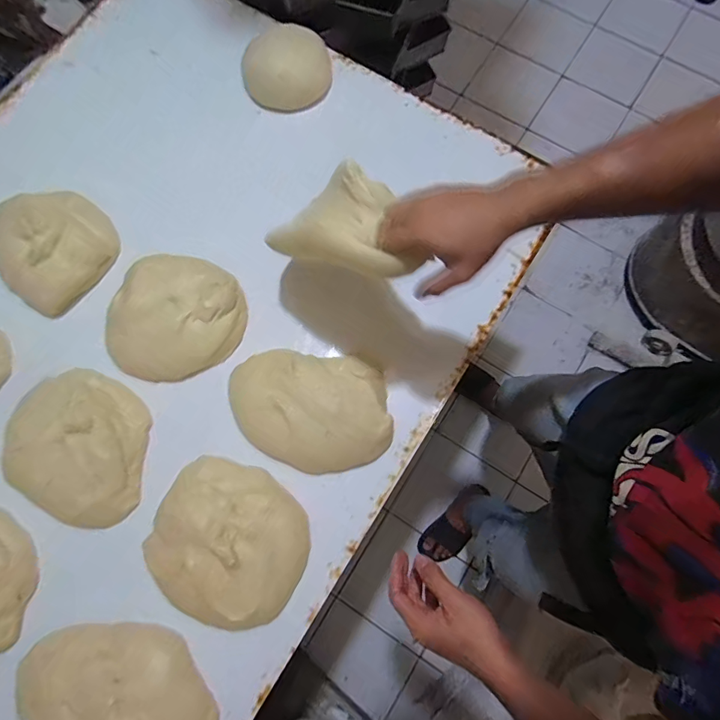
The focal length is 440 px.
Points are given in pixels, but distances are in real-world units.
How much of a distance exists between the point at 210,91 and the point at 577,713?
1060 mm

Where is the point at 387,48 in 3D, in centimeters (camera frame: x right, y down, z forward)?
(6.8, -77.3, 109.3)

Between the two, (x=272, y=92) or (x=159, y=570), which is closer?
(x=159, y=570)

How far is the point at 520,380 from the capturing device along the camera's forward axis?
108.8 centimetres

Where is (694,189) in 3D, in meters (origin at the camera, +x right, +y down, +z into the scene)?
(0.270, -0.138, 0.356)

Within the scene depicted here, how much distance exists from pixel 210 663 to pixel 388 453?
0.393 m

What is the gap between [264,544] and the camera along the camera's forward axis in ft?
2.011

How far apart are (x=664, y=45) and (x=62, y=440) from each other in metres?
2.517

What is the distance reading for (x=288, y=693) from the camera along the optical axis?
127.5 cm

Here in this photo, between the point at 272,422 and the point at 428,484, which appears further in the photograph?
the point at 428,484

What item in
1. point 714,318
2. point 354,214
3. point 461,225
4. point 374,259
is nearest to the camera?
point 461,225

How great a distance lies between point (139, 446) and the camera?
675mm

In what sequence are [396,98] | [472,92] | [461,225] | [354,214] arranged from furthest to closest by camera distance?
[472,92] > [396,98] > [354,214] > [461,225]

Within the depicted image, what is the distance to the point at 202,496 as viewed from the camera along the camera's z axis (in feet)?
2.051

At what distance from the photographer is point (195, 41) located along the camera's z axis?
81.5 centimetres

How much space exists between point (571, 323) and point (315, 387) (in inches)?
47.12

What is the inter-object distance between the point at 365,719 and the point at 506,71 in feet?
7.484

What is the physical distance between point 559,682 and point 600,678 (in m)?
0.079

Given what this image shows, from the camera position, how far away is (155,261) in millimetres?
699

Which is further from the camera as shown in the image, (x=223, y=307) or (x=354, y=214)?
(x=223, y=307)

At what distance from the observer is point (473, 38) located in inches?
65.12

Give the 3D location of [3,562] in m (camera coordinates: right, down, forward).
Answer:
(-0.507, 0.288, 0.627)

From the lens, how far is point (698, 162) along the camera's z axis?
34.4 centimetres
